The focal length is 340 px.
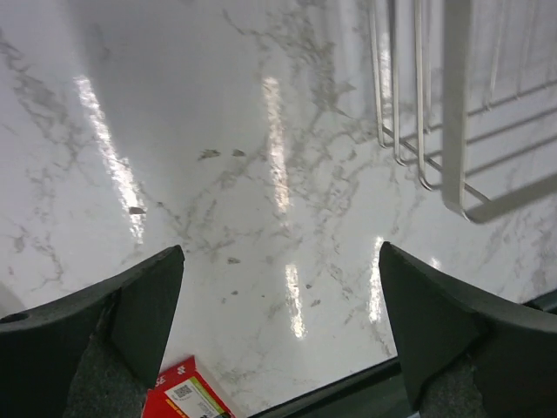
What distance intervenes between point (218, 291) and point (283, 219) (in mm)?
82

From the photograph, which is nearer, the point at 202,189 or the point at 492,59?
the point at 202,189

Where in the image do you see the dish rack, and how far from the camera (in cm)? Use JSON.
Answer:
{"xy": [452, 131], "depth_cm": 15.3}

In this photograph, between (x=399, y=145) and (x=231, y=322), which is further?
(x=231, y=322)

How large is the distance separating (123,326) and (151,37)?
0.164m

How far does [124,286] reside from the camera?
0.096 metres

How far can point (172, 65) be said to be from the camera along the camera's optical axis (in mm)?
200

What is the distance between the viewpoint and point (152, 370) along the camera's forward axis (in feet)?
0.371

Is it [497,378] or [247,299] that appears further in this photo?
[247,299]

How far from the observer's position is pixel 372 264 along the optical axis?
0.337 metres

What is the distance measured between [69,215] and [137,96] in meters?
0.089

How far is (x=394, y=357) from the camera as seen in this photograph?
1.425 ft

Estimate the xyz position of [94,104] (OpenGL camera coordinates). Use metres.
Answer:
(-0.109, 0.061, -0.194)

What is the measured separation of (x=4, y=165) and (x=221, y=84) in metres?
0.133

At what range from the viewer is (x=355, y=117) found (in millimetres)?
258

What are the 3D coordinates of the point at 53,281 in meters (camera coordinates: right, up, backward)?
(-0.159, -0.049, -0.233)

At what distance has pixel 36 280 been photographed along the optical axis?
0.228 metres

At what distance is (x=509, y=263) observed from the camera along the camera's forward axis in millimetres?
426
